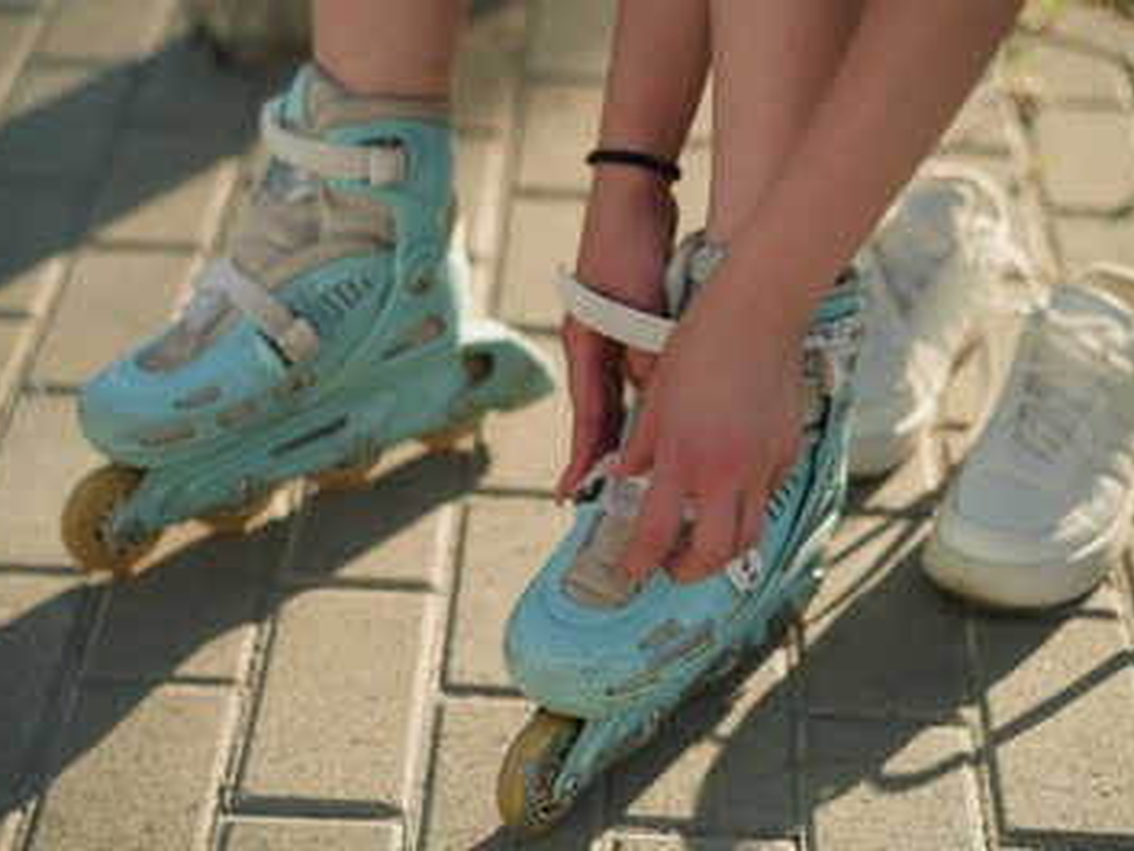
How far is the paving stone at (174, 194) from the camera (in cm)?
278.9
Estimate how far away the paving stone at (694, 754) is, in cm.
190.0
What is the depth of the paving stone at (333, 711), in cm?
197.6
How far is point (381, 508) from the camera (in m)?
2.207
